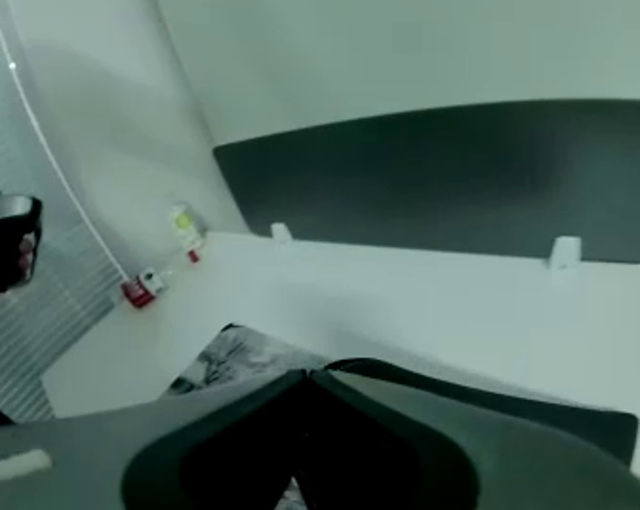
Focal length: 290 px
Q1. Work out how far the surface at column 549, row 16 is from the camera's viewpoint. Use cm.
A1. 28.1 cm

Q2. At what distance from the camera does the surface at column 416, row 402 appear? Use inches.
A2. 3.2 in

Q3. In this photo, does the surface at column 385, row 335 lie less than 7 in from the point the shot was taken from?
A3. no

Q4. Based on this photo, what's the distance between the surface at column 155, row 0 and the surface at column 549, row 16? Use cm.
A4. 90.1 cm

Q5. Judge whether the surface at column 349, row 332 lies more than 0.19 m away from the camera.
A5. yes

